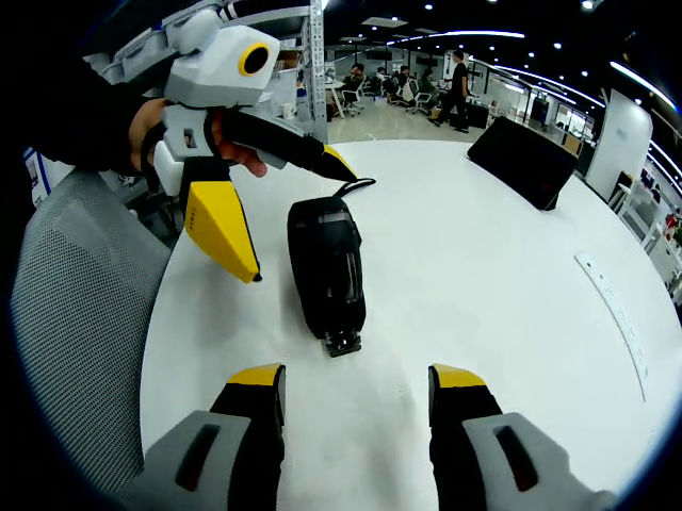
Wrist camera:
Give me the range from the camera to the tape measure at (327,272). (in cm) 13.6 centimetres
In terms of distance from the camera, does the surface at (285,95) exceed the surface at (321,193)? yes
Is the surface at (355,254) more than 7 centimetres from where the picture was taken? yes
What's the depth to the surface at (394,88)? (in cm) 395.8 centimetres
Compared with the surface at (342,248), is the surface at (409,281) farther from the camera? yes
Report the point-to-point distance between the tape measure at (327,272) and the surface at (342,248). (in cm) 1.7 centimetres
Depth to the surface at (442,297), please. (in cm) 19.2 centimetres
